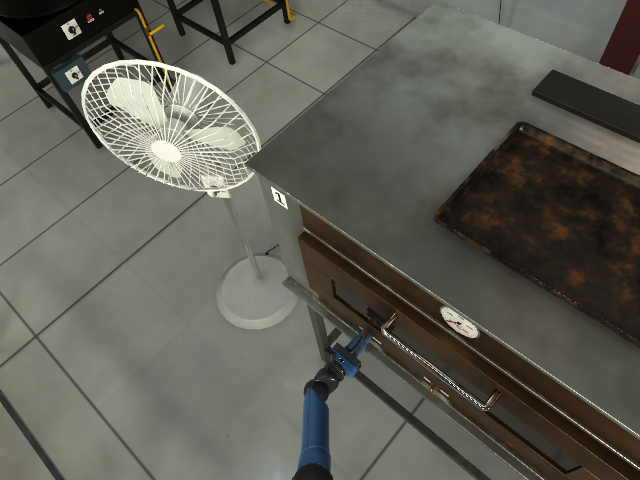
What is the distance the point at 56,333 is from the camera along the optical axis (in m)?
2.758

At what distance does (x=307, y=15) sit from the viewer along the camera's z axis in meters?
4.110

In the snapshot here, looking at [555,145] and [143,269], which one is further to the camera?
[143,269]

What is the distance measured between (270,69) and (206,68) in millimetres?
511

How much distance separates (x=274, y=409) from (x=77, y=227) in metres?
1.744

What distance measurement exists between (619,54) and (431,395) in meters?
2.286

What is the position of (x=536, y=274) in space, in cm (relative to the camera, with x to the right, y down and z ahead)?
(43.8, 7.0, 100.9)

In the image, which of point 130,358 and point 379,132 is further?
point 130,358

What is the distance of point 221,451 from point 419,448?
922mm

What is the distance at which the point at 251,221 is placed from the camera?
3.043 m

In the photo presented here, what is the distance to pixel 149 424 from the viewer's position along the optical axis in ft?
8.018

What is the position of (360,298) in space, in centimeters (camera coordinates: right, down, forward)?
(10.5, 15.2, 129.7)

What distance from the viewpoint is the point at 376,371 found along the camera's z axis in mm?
2480

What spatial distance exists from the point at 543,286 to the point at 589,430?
30.1 cm

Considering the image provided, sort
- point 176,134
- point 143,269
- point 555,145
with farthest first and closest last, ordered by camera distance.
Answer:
1. point 143,269
2. point 176,134
3. point 555,145

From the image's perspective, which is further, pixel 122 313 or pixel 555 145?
pixel 122 313

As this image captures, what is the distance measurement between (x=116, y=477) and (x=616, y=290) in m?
2.278

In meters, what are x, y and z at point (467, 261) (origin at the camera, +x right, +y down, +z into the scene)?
(0.309, 0.045, 1.043)

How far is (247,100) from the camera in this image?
11.899ft

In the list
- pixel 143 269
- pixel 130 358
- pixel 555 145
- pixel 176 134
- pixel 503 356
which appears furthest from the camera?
pixel 143 269

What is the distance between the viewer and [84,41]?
3.018 m

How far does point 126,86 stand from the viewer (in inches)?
59.08

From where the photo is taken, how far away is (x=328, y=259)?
1270mm
